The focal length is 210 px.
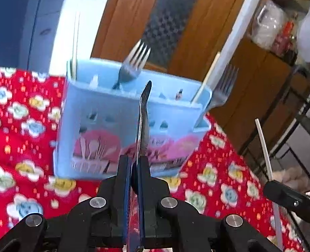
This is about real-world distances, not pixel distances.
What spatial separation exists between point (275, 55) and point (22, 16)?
1269 millimetres

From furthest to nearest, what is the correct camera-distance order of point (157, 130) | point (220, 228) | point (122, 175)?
point (157, 130)
point (122, 175)
point (220, 228)

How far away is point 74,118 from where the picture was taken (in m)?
0.185

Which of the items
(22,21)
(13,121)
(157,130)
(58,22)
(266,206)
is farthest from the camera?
(58,22)

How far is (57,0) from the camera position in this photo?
0.982 m

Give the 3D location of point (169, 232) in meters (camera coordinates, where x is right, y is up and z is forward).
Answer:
(0.006, -0.040, 0.070)

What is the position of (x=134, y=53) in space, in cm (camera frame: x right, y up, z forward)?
(-2.3, 8.4, 23.1)

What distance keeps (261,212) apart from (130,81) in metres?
0.306

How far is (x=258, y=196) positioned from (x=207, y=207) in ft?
0.456

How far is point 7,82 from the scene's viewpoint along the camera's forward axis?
323 millimetres

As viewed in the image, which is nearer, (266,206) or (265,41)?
(266,206)

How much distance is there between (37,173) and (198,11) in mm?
1373

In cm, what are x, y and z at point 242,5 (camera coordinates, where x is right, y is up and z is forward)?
(64.4, 82.7, 119.8)

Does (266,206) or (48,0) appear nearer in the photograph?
(266,206)

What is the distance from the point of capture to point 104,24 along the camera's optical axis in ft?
4.041

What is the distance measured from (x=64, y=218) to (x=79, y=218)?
0.010 metres

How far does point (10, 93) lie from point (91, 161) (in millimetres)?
227

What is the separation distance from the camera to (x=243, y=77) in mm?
1128

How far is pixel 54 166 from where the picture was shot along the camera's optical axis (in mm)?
247

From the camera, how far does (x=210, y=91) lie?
0.940ft

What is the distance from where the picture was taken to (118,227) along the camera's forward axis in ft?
0.231

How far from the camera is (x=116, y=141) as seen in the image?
0.705 feet

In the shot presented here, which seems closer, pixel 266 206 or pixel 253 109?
pixel 266 206
